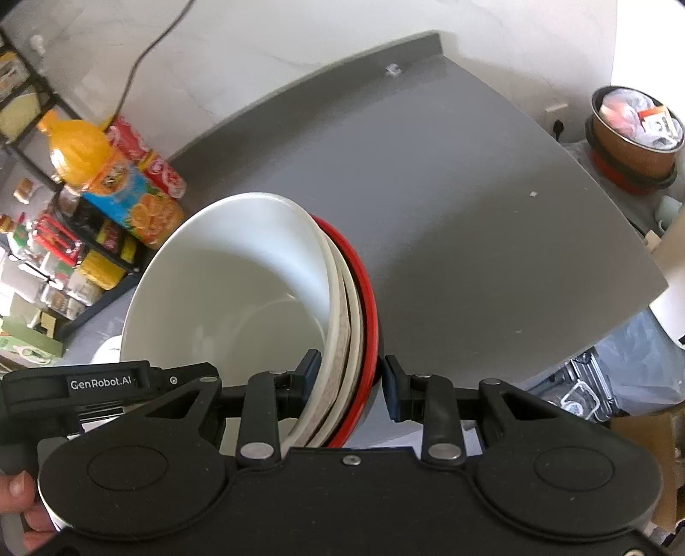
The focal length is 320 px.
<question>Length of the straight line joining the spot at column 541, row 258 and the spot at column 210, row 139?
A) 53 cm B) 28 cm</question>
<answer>A)</answer>
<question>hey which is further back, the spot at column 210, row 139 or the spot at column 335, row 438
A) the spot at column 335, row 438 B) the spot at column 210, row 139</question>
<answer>B)</answer>
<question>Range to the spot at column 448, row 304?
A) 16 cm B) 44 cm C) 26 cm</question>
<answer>C)</answer>
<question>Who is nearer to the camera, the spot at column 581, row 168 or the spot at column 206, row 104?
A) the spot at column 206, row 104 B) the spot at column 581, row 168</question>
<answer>B)</answer>
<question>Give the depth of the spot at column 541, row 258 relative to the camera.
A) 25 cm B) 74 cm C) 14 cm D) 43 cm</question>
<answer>A)</answer>
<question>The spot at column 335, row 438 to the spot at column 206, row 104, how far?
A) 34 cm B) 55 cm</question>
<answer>B)</answer>
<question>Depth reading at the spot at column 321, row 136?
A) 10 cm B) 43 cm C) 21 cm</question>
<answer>B)</answer>
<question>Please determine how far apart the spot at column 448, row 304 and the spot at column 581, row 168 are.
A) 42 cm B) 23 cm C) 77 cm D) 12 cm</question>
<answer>B)</answer>
